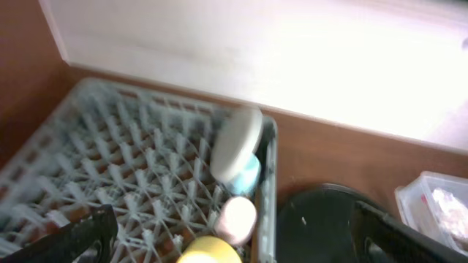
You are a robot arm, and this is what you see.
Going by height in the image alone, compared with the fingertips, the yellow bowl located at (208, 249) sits lower.
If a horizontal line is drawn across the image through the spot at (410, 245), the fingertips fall above it.
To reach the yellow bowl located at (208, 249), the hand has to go left.
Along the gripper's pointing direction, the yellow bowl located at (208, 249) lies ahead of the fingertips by 18.7 cm.
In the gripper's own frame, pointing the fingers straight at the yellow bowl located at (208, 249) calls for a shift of 4.1 cm to the left and 26.4 cm down.
